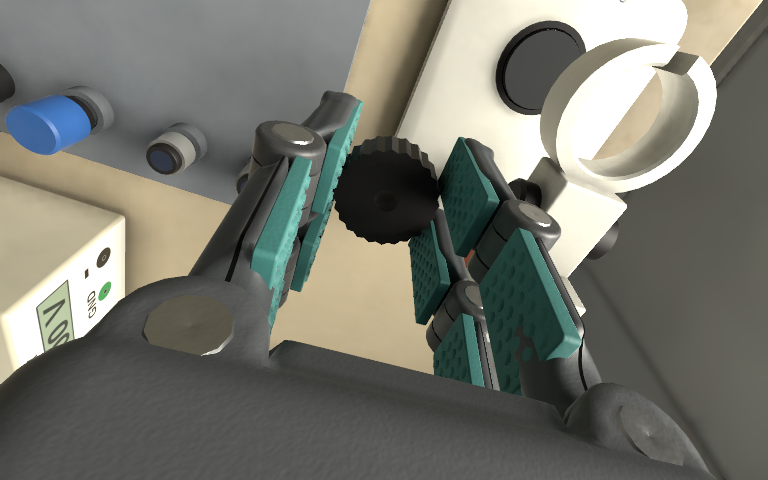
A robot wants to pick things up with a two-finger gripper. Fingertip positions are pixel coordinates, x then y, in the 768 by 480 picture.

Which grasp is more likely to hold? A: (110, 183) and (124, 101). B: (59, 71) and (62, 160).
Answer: B

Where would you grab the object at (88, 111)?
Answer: [[32, 82], [89, 152]]

